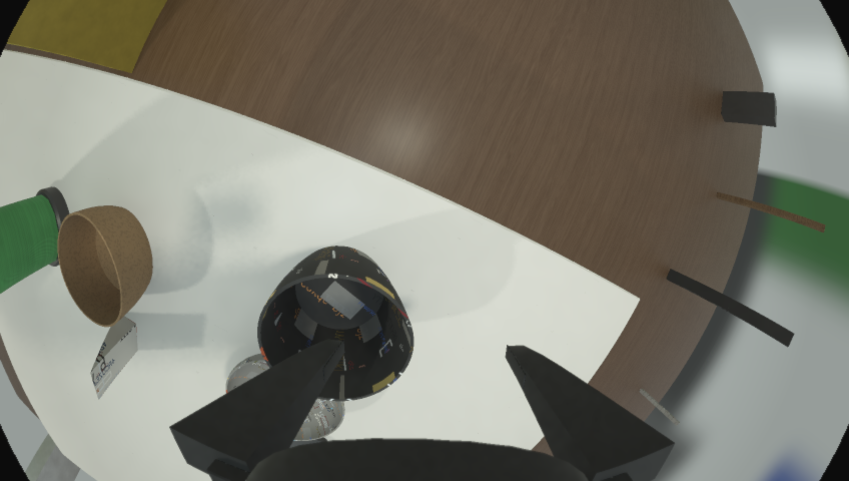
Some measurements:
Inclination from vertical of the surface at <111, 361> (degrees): 0°
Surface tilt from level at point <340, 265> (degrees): 87°
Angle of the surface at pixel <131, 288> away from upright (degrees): 2°
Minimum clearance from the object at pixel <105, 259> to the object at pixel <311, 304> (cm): 13.3 centimeters
